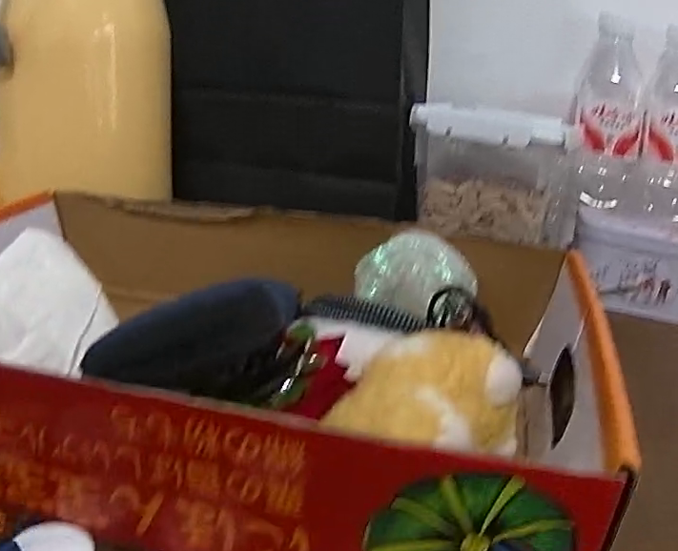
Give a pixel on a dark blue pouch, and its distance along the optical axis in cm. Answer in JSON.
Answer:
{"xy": [190, 335], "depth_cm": 22.2}

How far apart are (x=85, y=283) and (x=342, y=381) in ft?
0.50

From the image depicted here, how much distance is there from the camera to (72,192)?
0.43 meters

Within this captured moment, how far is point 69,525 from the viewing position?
0.22m

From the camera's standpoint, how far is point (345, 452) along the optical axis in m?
0.18

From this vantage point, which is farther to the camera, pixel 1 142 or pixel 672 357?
pixel 1 142

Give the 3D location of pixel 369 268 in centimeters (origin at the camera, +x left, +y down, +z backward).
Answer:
(-1.5, -0.4, -35.8)

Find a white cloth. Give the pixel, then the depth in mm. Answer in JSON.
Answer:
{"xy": [28, 303], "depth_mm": 297}

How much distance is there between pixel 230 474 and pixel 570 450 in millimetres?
117

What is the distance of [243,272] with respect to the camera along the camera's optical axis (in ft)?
1.38

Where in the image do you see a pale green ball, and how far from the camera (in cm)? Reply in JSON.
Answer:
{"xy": [415, 268], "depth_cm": 34.7}

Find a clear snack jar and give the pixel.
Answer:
(489, 173)

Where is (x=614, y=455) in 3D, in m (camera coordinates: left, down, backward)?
(-0.076, 0.046, -0.178)

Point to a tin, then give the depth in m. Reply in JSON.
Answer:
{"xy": [638, 268], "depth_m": 0.492}

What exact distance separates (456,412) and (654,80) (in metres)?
0.46

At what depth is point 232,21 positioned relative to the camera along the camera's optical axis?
56.0cm

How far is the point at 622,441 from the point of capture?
0.18 m

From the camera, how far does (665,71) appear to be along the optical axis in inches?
21.65

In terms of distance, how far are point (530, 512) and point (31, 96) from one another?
0.43m

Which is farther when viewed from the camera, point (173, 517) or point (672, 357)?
point (672, 357)

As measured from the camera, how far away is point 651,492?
0.925ft

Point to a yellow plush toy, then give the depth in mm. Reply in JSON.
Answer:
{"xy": [433, 398], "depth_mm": 230}

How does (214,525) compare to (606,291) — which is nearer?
(214,525)
